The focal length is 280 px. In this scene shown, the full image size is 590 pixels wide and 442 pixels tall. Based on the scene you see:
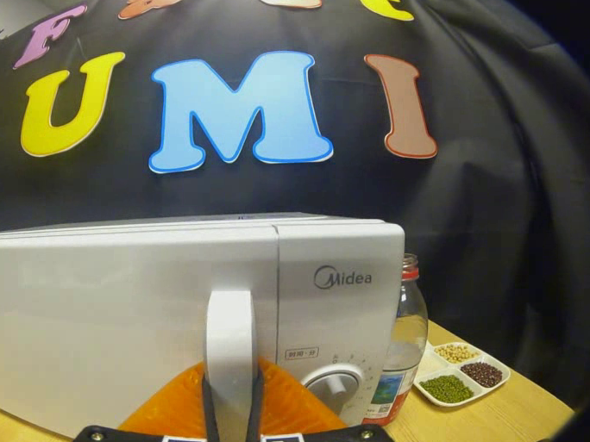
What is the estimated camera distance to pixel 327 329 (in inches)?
5.48

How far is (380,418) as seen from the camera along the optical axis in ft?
0.609

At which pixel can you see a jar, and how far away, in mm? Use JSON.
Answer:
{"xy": [405, 336], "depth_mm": 188}

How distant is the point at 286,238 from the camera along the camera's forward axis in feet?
0.438

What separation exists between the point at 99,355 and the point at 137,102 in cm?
55.6

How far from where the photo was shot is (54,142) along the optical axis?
1.423ft

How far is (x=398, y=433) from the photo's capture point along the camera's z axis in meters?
0.198

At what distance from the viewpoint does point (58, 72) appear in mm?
440

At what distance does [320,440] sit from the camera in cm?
6.0

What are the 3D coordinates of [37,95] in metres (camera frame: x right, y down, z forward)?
(-0.617, -0.417, 0.425)

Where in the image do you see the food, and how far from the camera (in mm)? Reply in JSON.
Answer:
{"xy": [294, 409], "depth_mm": 86}

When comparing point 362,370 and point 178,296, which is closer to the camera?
point 178,296

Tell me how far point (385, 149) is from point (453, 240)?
0.258 meters

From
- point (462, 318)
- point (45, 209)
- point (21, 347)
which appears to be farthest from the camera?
point (462, 318)

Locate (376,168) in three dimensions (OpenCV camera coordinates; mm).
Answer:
(161, -118, 527)

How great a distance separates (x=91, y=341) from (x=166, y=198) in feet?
1.303

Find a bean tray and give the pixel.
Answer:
(462,373)

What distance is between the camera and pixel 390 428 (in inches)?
8.18

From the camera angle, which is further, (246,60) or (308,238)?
(246,60)

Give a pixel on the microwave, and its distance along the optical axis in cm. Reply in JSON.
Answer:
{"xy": [104, 318], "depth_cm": 11.9}

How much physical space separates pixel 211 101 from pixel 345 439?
0.573 meters
